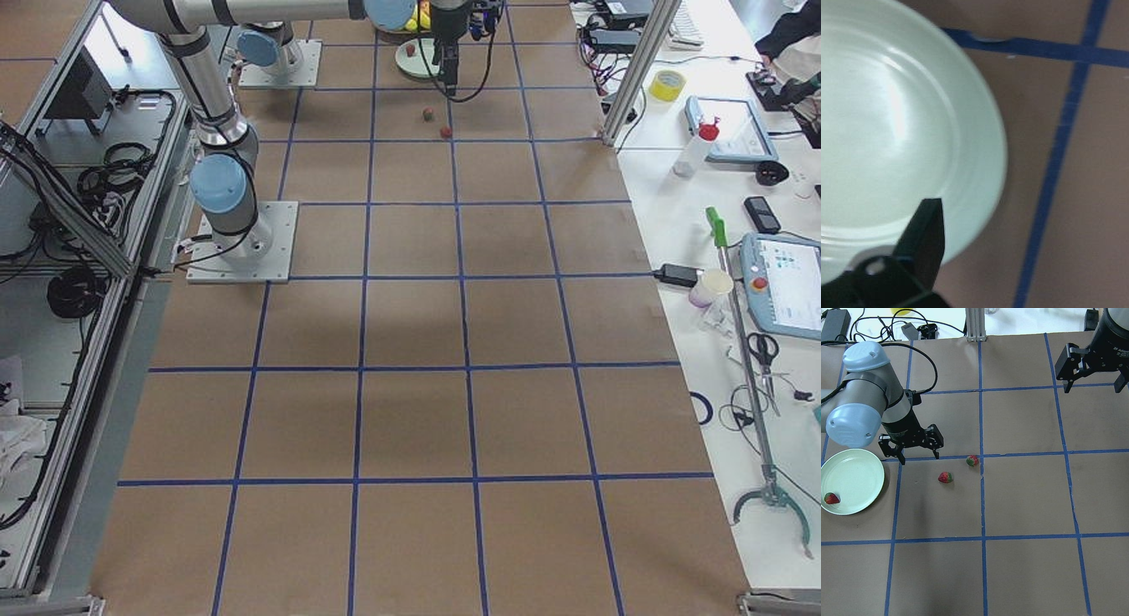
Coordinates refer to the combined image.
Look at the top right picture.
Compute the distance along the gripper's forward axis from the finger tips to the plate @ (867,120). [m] 0.061 metres.
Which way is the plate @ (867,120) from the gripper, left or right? Left.
